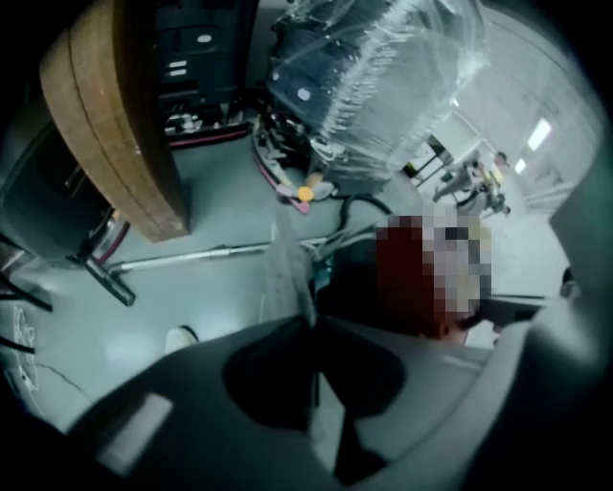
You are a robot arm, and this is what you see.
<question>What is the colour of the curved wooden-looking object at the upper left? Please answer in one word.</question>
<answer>Brown</answer>
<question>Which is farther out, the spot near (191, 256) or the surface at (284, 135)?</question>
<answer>The surface at (284, 135) is more distant.</answer>
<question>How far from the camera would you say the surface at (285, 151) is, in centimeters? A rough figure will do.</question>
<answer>57 centimetres.</answer>
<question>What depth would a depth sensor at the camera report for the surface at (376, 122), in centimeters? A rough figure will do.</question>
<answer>That's 34 centimetres.</answer>
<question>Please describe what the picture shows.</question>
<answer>A wide-angle view from a wrist or gripper camera shows a room with dark machine-like equipment, a large object wrapped in clear plastic, a long metal tube, and people in the background.</answer>
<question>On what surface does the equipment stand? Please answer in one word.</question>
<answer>Floor</answer>
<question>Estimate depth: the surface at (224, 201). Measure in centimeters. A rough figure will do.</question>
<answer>Its depth is about 51 centimetres.</answer>
